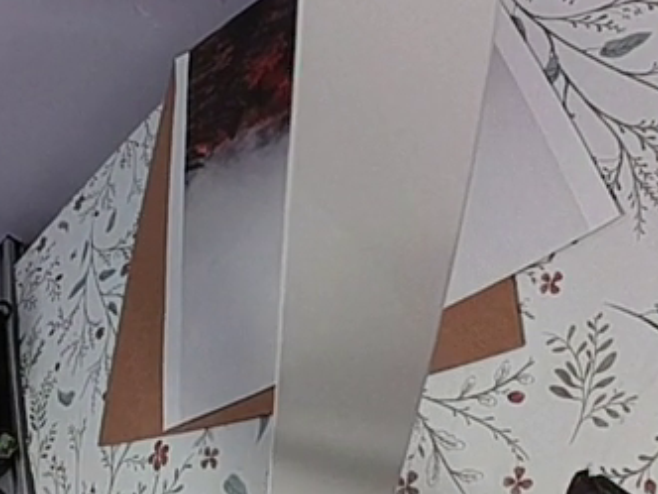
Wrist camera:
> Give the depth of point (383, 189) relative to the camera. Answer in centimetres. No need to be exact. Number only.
9
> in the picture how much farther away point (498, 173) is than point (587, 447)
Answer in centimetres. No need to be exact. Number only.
9
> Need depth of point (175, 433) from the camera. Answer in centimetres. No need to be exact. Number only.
41
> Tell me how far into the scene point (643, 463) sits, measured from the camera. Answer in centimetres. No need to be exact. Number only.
24
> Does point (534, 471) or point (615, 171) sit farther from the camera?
point (615, 171)
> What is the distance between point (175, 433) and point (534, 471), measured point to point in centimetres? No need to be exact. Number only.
23
